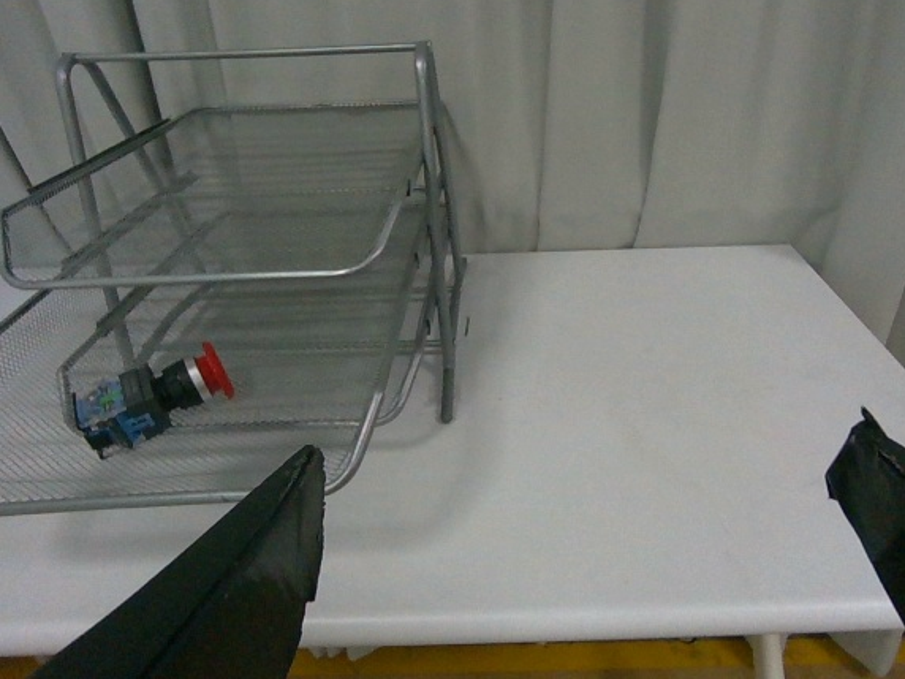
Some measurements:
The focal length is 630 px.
[request] Lateral offset, tool tip to the rack located at column 431, row 236? No need to be exact.
[reply] left 7 cm
[request] What is the separation between the fingertips and the button located at column 151, row 396? No need to be exact.
[reply] 34 cm
[request] How much more must the gripper move forward for its fingers to be level with the rack located at column 431, row 236? No need to be exact.
[reply] 38 cm
